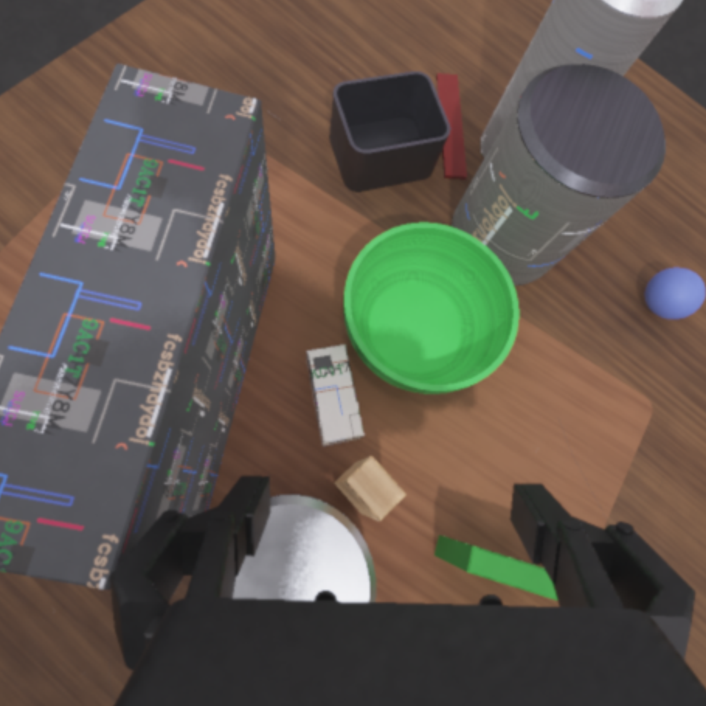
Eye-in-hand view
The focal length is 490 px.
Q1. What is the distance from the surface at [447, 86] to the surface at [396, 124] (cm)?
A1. 5.3

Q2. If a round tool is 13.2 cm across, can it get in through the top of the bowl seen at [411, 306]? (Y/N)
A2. N.

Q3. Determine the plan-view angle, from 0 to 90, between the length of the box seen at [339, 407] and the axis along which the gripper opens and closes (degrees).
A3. 77

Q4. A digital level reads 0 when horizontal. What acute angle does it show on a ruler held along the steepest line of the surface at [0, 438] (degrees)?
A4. 0

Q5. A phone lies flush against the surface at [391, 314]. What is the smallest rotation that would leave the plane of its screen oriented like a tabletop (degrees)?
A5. 0

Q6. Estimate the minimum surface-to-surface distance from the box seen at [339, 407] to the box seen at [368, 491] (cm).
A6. 1.2

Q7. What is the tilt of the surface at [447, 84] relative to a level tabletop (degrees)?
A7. 1

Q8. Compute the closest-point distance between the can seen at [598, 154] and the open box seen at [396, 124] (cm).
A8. 2.8

